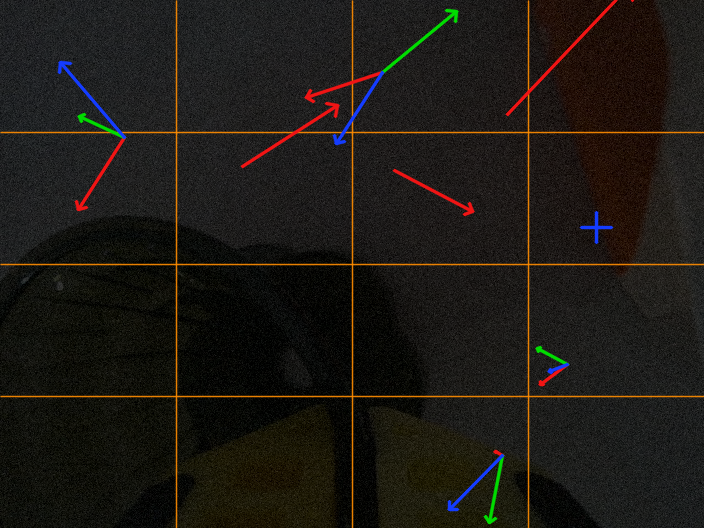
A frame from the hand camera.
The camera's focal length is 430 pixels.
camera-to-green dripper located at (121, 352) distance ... 12.6 cm
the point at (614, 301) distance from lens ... 13.4 cm
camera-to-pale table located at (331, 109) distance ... 16.2 cm
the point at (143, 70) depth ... 18.9 cm
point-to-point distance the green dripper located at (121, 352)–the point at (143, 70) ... 13.0 cm
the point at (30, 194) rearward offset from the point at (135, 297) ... 9.1 cm
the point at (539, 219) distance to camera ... 14.0 cm
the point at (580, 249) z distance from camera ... 13.7 cm
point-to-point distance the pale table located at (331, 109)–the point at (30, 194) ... 16.0 cm
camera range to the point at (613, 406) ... 13.4 cm
